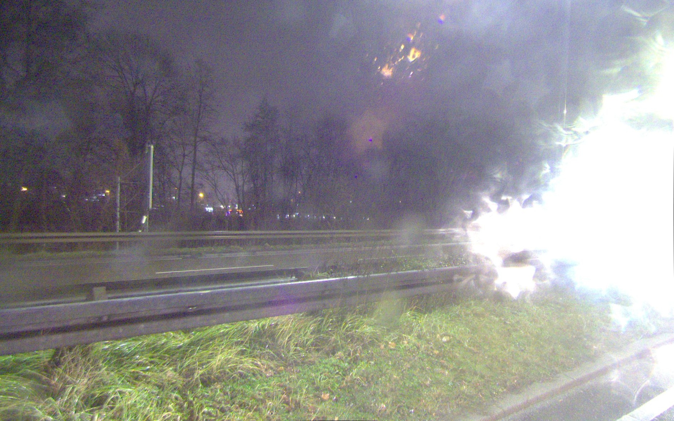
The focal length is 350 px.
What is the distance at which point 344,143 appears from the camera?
150 ft

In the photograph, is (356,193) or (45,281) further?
(356,193)

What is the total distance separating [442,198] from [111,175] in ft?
71.5

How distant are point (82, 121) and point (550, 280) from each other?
78.0ft

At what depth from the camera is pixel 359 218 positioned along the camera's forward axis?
2272 centimetres

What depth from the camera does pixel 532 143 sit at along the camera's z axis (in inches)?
1465

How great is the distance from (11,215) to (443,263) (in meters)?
18.4

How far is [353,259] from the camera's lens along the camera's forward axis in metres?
4.10

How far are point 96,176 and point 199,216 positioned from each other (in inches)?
169

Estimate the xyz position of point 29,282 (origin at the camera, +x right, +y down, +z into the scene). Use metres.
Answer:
(-6.05, 1.30, 6.75)

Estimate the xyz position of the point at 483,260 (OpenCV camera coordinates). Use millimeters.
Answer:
(2008, 632, 4829)

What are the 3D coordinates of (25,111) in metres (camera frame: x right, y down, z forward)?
(-15.23, -4.72, 16.77)

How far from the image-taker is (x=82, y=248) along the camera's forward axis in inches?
501

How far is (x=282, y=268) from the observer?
8725 mm

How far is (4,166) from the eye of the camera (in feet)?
48.7

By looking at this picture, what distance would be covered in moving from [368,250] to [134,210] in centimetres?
1178

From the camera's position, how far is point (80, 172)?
1364 cm

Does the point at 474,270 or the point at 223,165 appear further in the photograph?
the point at 223,165

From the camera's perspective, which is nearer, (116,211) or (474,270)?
(474,270)

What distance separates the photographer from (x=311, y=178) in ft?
77.1

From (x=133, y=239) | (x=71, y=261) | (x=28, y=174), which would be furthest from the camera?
(x=28, y=174)

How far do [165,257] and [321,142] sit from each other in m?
28.6

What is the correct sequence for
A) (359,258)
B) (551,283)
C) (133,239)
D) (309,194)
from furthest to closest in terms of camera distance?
1. (309,194)
2. (133,239)
3. (551,283)
4. (359,258)
